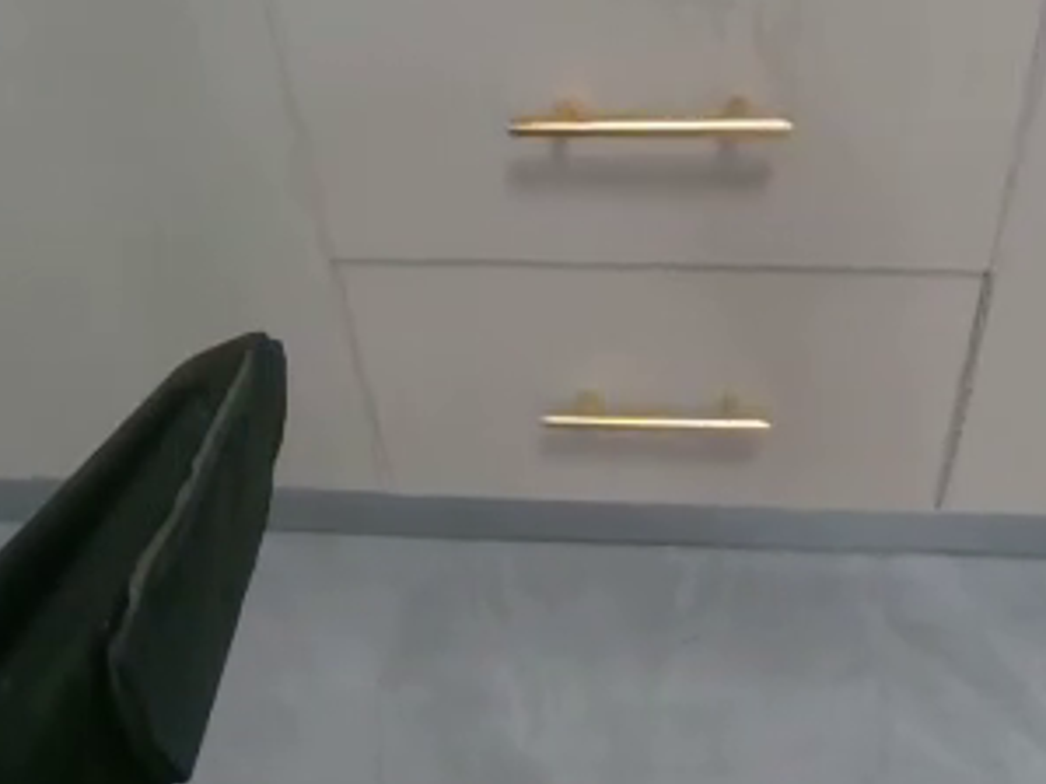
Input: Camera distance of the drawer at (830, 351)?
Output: In camera coordinates, the drawer at (830, 351) has a depth of 0.789 meters.
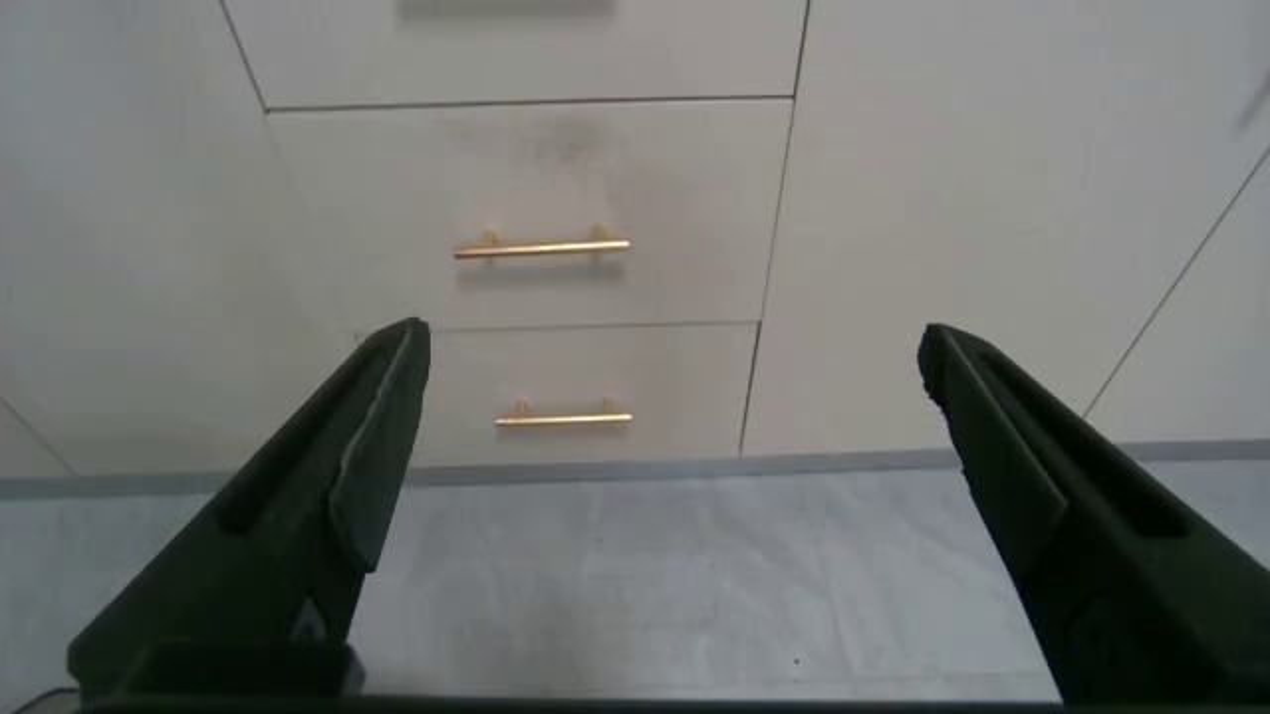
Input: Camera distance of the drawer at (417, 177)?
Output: In camera coordinates, the drawer at (417, 177) has a depth of 0.545 meters.
